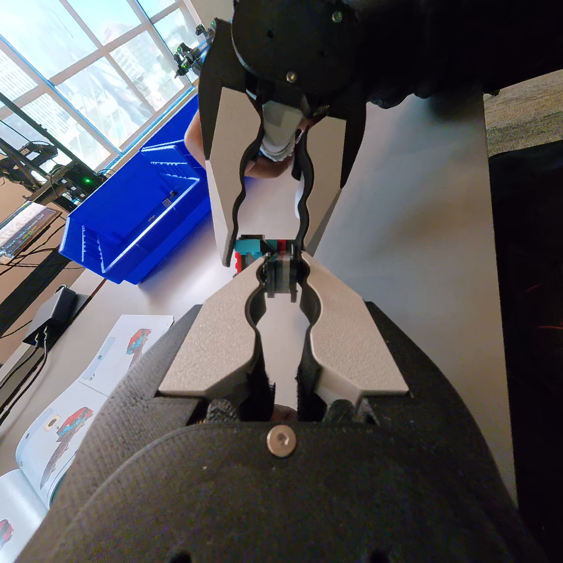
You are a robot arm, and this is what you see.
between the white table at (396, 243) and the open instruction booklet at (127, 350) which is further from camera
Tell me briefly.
I think the open instruction booklet.
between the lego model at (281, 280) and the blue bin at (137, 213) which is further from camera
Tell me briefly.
I think the blue bin.
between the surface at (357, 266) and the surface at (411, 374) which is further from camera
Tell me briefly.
I think the surface at (357, 266).
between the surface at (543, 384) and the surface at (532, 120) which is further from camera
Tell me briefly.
I think the surface at (532, 120).
